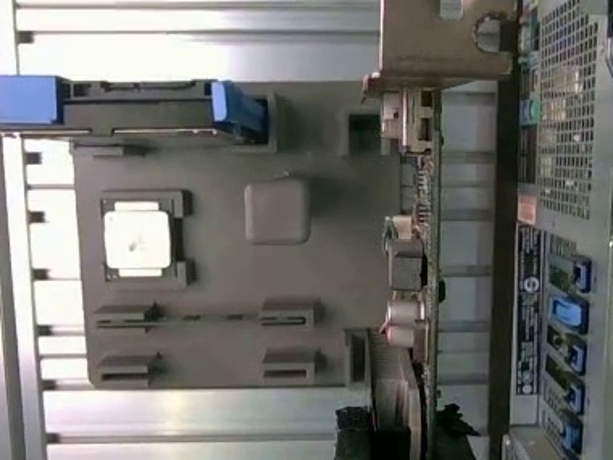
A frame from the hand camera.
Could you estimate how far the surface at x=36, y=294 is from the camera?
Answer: Approx. 46.2 cm
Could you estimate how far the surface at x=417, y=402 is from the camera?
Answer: Approx. 13.5 cm
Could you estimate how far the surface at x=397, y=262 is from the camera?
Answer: Approx. 14.4 cm
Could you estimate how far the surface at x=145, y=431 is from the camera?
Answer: Approx. 46.8 cm
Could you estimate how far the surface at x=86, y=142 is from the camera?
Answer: Approx. 39.9 cm
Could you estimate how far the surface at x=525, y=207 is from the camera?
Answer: Approx. 39.6 cm
